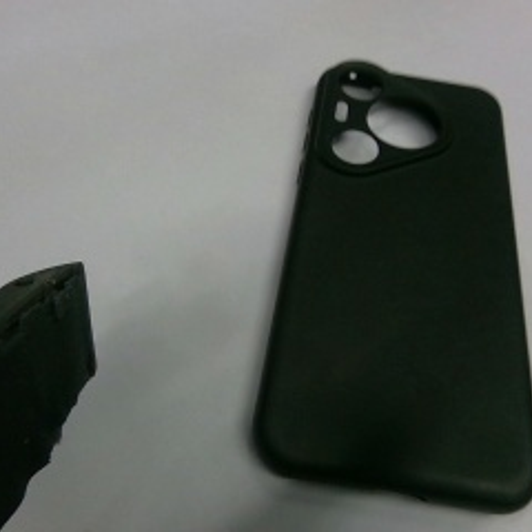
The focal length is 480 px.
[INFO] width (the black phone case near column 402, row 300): 75 millimeters
